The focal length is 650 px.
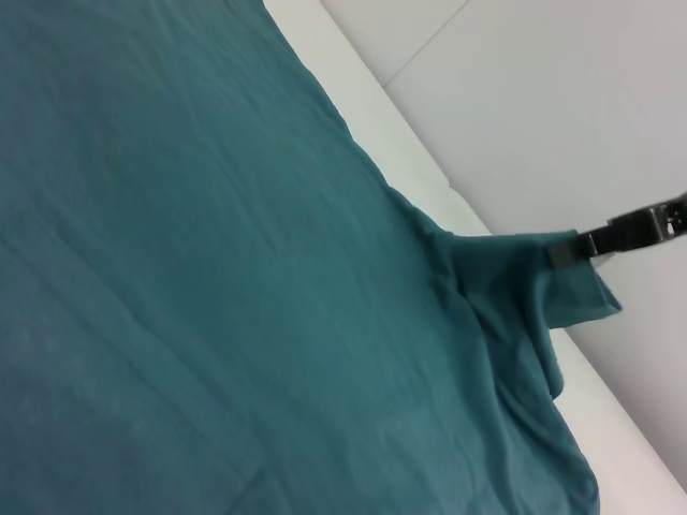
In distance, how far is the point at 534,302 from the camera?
0.53 m

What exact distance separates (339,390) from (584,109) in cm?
59.6

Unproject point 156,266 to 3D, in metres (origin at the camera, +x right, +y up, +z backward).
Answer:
(-0.082, -0.002, -0.298)

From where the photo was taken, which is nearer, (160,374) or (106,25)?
(160,374)

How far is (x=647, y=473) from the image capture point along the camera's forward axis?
0.66 m

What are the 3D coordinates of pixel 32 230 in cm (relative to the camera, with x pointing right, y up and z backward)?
(-11.9, 1.3, -25.8)

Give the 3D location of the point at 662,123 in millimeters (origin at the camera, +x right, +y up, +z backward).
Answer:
(371, 158, -751)

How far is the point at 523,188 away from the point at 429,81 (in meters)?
0.20

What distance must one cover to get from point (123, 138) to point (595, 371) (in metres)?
0.63

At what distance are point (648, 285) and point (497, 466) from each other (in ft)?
1.46

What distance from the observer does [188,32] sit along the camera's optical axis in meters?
0.52

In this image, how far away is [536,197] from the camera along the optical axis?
2.728 ft

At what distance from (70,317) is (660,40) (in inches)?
29.11

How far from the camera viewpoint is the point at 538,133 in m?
0.82

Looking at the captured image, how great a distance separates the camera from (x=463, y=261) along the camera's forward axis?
573 mm

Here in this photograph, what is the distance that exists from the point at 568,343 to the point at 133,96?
22.84 inches

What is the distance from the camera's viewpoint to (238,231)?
37.5cm

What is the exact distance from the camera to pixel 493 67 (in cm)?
85.2

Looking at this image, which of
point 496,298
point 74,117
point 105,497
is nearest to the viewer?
point 105,497

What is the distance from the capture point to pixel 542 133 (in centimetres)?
82.3

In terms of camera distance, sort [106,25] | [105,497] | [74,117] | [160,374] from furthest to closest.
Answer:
1. [106,25]
2. [74,117]
3. [160,374]
4. [105,497]

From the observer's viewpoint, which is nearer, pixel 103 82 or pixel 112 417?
pixel 112 417
